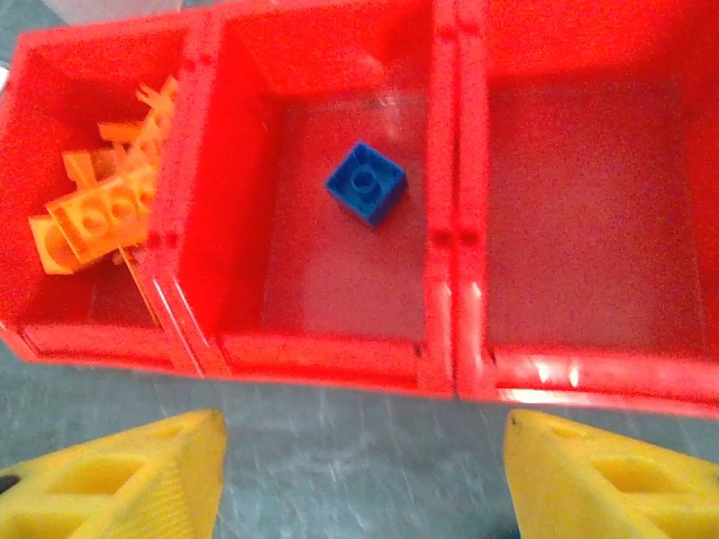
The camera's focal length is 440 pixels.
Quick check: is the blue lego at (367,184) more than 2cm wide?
Yes.
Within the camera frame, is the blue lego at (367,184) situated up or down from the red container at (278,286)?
Up.
